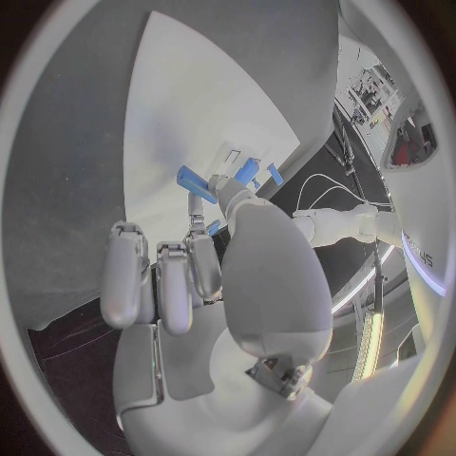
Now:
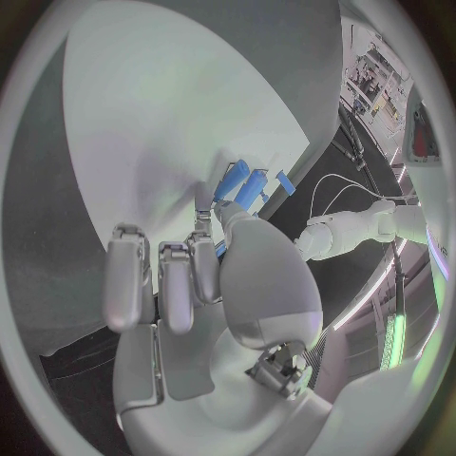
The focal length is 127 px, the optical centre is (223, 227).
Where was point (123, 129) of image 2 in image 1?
[166, 113]
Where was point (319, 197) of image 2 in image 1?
[307, 193]
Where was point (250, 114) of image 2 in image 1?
[250, 116]
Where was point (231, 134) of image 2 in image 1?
[235, 129]
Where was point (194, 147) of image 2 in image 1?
[208, 135]
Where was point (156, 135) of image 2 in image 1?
[186, 122]
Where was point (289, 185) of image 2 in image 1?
[279, 178]
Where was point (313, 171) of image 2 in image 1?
[304, 169]
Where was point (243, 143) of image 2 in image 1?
[243, 137]
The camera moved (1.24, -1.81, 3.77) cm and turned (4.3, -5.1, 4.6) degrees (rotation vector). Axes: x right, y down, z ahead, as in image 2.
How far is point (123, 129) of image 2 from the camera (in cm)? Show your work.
Match in image 1: (166, 113)
Lens distortion: too large to triangulate
Depth ~ 4.8 cm
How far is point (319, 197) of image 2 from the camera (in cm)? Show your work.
Match in image 1: (307, 193)
Lens distortion: too large to triangulate
Depth ~ 59.9 cm
